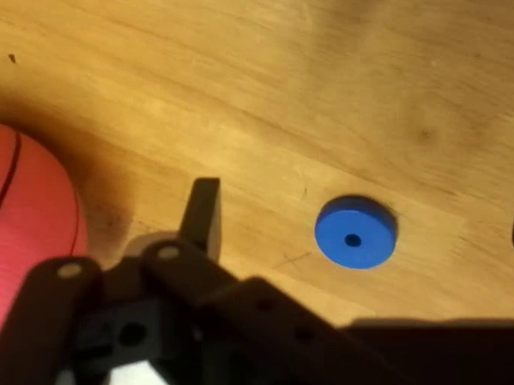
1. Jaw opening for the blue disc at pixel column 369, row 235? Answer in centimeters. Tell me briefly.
Width-wise, the blue disc at pixel column 369, row 235 comes in at 3.8 cm.
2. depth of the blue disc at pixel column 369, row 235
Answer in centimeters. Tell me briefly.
The blue disc at pixel column 369, row 235 is at a depth of 26.0 cm.
